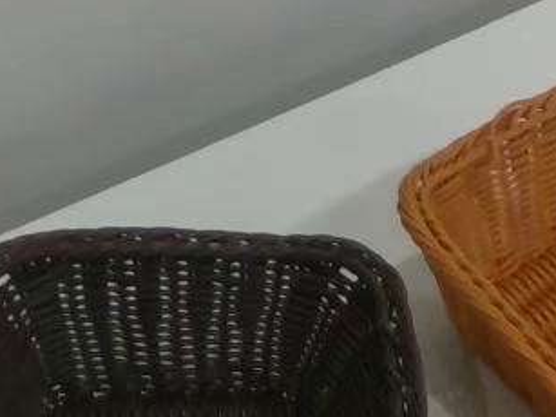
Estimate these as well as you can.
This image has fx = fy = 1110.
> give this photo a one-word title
baskets
> Is distance camera to pixel (538, 361) smaller than 30 inches? (Y/N)
Y
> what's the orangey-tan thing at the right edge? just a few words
a woven wicker basket
> Pixel (180, 314): less than 10 inches from camera? (Y/N)
N
> Is the camera closer to pixel (373, 334) than to the plain grey wall located at (143, 4)? (Y/N)
Y
> Report the depth difference of pixel (526, 35) with respect to pixel (326, 336). Measure in inches.
I'd say 10.0 inches.
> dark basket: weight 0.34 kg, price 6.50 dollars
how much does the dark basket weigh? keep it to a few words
0.34 kg
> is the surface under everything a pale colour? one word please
yes
